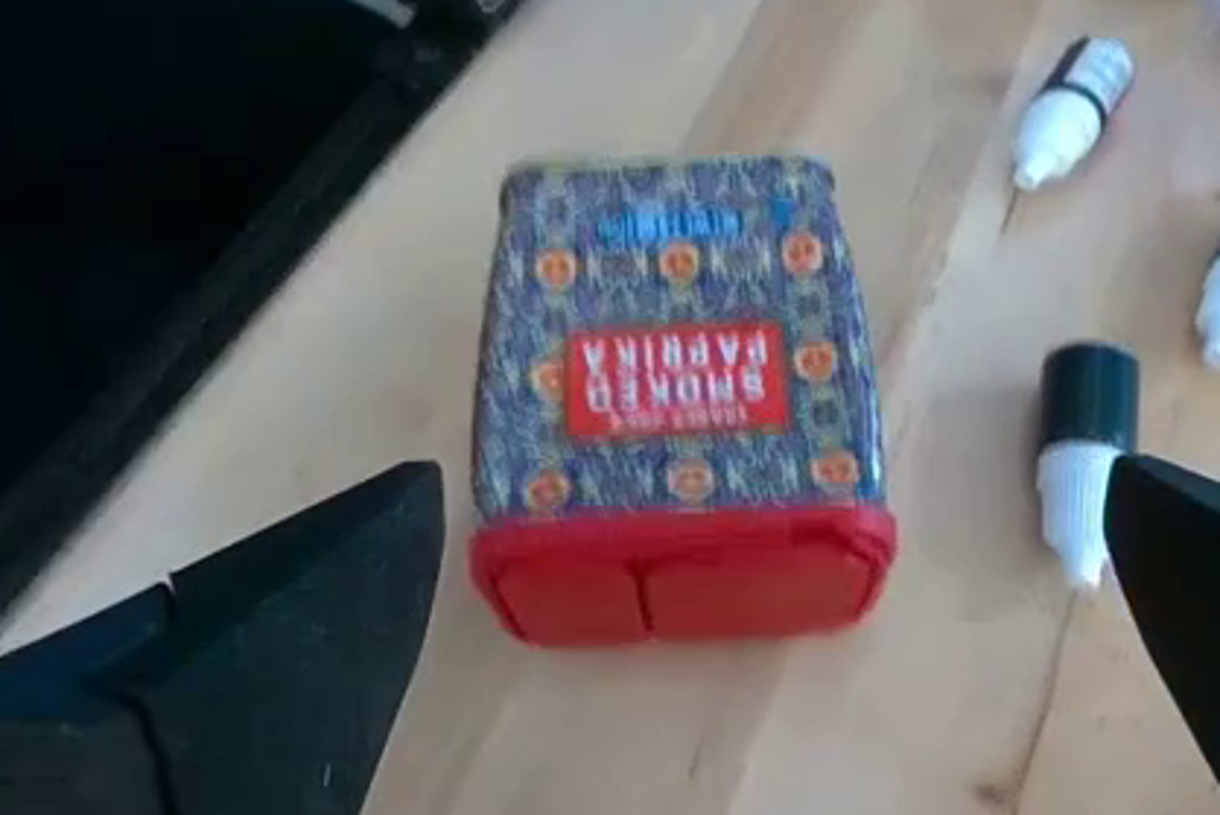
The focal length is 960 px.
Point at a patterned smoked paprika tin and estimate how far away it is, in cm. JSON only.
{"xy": [678, 445], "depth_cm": 15.3}
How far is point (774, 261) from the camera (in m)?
0.173
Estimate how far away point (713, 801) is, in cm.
16.1
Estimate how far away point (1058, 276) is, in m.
0.221
